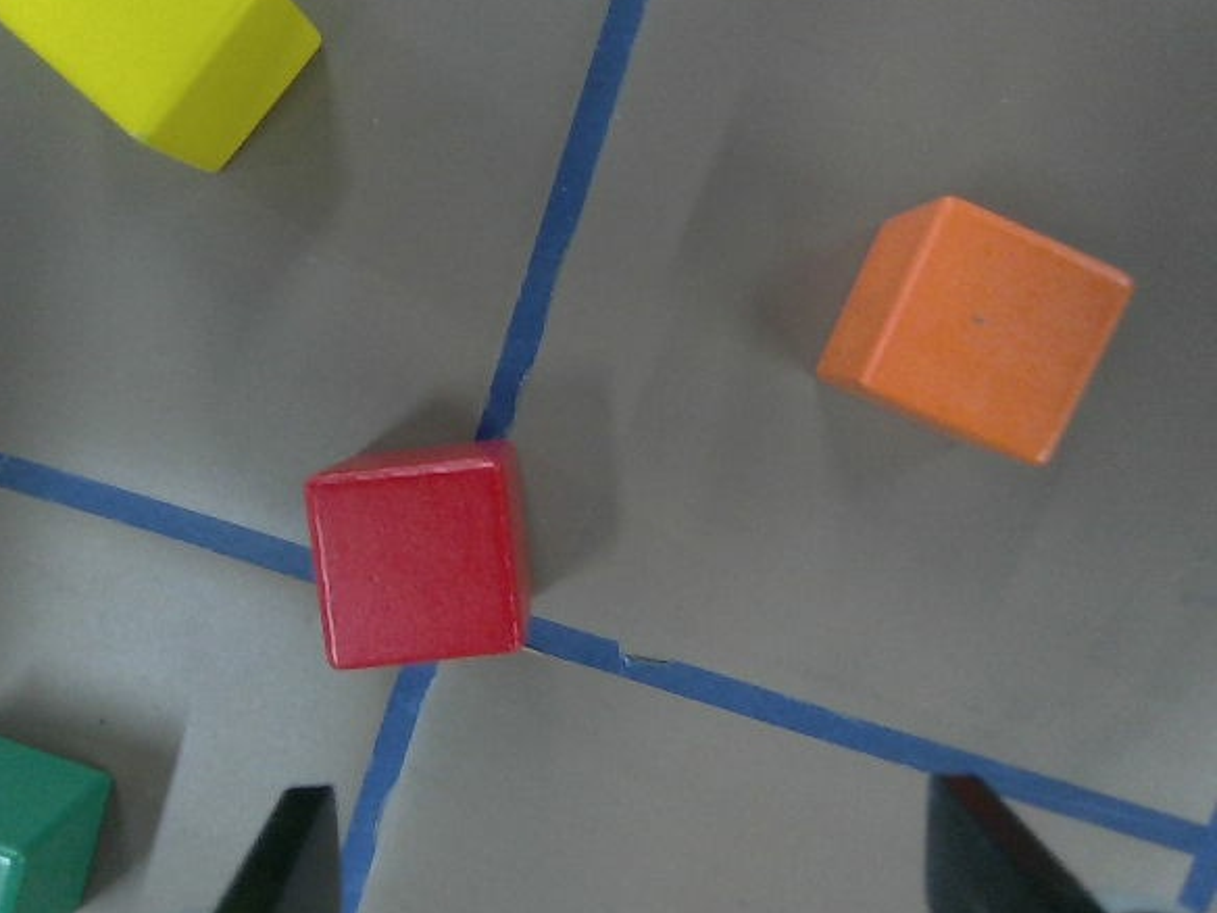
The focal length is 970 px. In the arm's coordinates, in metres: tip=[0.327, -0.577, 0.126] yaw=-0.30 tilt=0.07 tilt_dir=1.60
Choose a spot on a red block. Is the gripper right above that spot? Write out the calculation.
Red block: pixel (413, 530)
Spot straight below the gripper: (605, 626)
Gap right in the picture ~ -0.047 m
Gap up in the picture ~ 0.037 m
Picture right, in the arm's axes = (cos(yaw), sin(yaw)) = (cos(-0.30), sin(-0.30)) = (0.955, -0.296)
Picture up, in the arm's axes = (-sin(yaw), cos(yaw)) = (0.296, 0.955)
Move = gap right * picture right + gap up * picture up = -0.047 * (0.955, -0.296) + 0.037 * (0.296, 0.955) = (-0.034, 0.049) m
Goal = tip + move = (0.327, -0.577) + (-0.034, 0.049) = (0.293, -0.528) m
Distance to move = sqrt((-0.034)**2 + 0.049**2) = 0.060 m
Lined up (within 0.02 m)? 0.060 >= 0.02, so no
